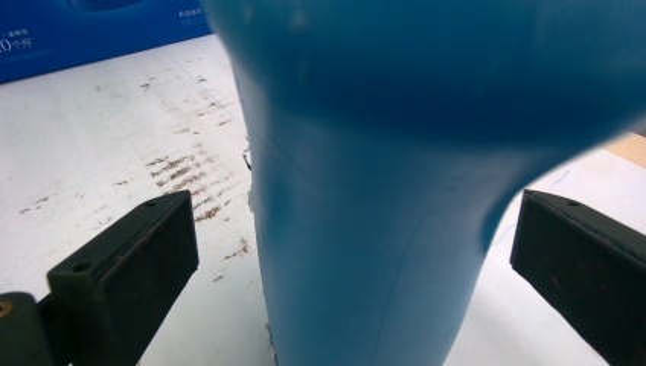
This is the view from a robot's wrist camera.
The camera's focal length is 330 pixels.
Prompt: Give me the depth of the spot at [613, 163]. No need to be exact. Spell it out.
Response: twenty-four centimetres

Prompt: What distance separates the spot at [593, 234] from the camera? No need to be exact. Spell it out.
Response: seven centimetres

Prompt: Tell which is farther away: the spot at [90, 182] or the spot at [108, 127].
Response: the spot at [108, 127]

